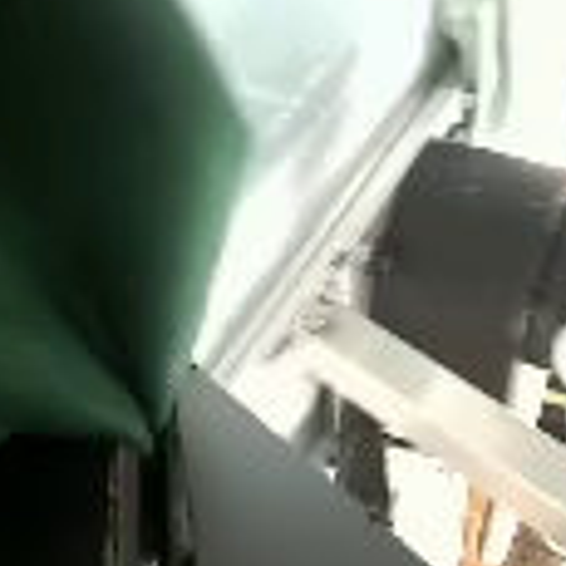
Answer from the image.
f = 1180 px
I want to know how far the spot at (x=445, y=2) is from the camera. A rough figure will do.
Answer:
Depth: 58 cm.
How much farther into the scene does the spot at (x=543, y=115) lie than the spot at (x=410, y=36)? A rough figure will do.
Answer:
Roughly 15 cm.
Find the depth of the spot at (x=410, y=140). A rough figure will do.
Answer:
It's 57 cm away.
